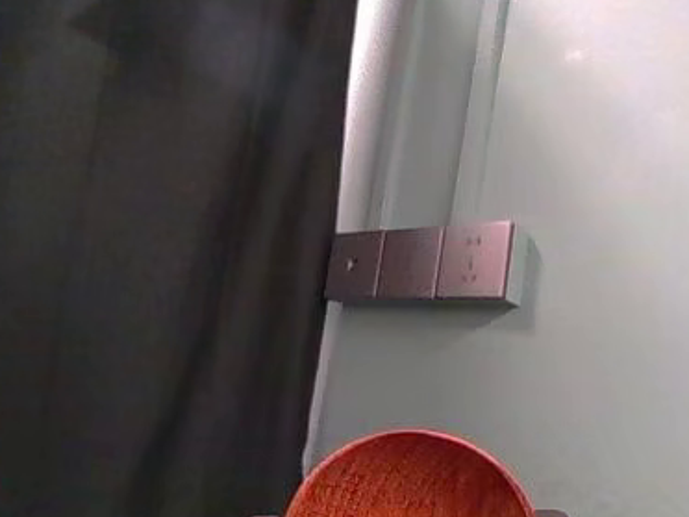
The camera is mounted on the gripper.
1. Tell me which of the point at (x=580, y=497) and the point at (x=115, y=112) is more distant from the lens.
The point at (x=115, y=112).
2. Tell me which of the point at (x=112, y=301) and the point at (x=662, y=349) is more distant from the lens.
The point at (x=112, y=301).
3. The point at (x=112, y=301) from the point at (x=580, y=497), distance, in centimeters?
53.8 cm.
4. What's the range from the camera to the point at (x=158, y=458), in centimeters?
84.1 cm.
